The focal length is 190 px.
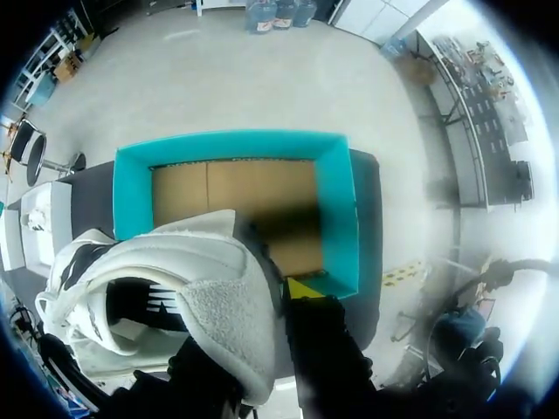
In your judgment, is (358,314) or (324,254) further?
(358,314)

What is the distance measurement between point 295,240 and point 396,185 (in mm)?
1467

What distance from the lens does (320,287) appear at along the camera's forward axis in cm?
33.9

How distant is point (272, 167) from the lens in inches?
16.35

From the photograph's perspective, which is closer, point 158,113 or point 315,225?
point 315,225

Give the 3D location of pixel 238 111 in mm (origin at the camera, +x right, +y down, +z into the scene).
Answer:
(-244, -693, 1139)

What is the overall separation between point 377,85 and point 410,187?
3.725 feet

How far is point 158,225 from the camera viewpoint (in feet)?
1.19

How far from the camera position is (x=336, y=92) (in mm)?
1304

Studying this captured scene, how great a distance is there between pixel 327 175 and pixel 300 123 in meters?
1.02

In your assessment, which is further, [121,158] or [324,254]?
[324,254]

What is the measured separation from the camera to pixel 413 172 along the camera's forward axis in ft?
4.73

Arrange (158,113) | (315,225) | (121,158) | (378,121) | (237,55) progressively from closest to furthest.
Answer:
1. (121,158)
2. (315,225)
3. (158,113)
4. (237,55)
5. (378,121)

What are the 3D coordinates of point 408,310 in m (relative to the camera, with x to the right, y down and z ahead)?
(1.515, 1.125, 1.435)

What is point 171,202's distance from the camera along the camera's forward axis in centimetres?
37.2

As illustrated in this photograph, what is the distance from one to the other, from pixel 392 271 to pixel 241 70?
217.8 centimetres

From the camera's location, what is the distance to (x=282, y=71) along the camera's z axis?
1237 millimetres

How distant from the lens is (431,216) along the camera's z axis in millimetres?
1504

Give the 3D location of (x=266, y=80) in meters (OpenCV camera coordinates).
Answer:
(-0.056, -1.034, 1.205)

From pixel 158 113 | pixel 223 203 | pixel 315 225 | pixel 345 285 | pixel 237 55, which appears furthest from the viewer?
pixel 237 55

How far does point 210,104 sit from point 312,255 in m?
1.24

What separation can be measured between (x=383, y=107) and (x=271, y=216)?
180.8 cm

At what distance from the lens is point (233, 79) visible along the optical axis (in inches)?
45.31
